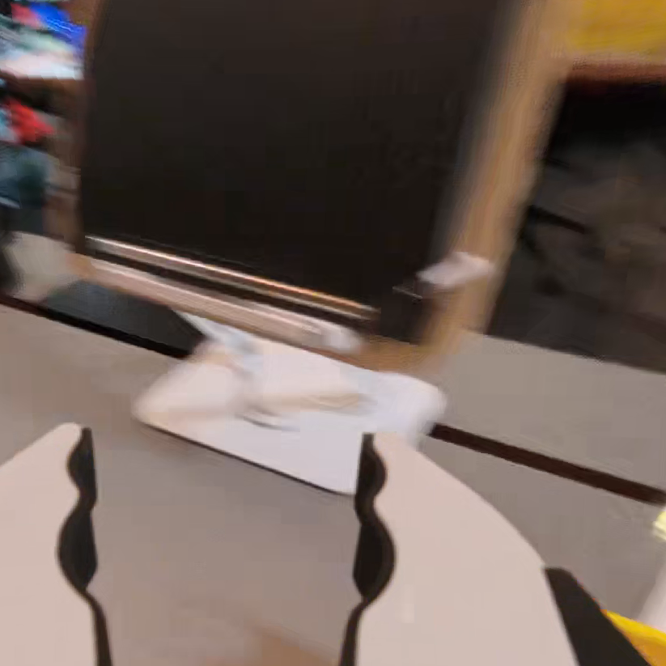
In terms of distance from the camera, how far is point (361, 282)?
38.5 centimetres

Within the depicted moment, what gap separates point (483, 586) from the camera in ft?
0.288

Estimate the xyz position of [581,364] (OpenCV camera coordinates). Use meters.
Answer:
(0.215, 0.040, 0.634)

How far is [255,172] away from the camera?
1.362ft

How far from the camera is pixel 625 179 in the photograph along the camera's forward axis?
3.467 m

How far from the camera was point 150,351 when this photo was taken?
652 millimetres

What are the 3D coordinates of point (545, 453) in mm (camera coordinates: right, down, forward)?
(156, 100, 519)

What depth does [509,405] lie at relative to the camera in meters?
0.578

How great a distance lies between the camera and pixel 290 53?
40.7 centimetres

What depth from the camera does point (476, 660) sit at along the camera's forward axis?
75 mm

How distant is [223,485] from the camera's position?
1.564ft
